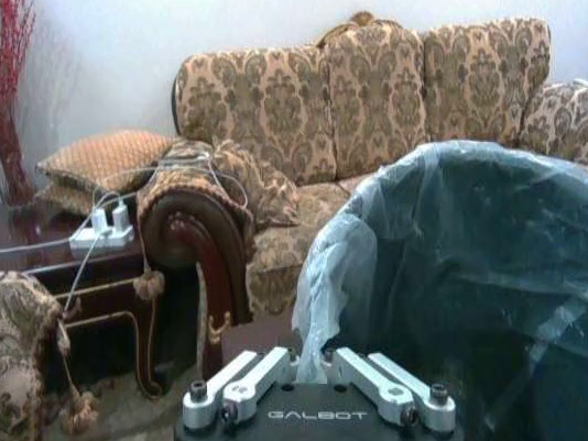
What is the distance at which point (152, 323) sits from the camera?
1261mm

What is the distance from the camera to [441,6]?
2099 millimetres

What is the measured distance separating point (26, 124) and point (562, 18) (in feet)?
10.29

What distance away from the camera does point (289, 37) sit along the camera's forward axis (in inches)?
76.36

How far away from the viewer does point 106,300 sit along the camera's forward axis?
121.9cm

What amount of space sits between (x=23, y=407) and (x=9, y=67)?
144.5 cm

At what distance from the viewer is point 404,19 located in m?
2.06

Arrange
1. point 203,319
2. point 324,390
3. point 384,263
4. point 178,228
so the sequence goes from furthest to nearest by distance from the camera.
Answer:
point 203,319, point 178,228, point 384,263, point 324,390

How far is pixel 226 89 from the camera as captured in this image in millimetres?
1634

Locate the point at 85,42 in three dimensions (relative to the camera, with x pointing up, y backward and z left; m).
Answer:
(0.653, -1.717, 1.020)

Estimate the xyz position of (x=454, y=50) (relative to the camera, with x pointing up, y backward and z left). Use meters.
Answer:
(0.661, -1.853, -0.824)

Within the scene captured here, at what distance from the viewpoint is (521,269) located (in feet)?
0.77

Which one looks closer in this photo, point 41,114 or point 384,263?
point 384,263

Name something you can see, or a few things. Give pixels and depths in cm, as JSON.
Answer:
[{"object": "pale plastic liner", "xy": [458, 255], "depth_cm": 25.0}, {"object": "dark side table", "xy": [28, 227], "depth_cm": 140.7}]

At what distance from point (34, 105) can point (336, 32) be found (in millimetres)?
1552

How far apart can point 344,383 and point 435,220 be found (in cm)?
12.8

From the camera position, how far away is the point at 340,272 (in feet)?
0.67

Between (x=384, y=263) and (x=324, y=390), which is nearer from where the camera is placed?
(x=324, y=390)
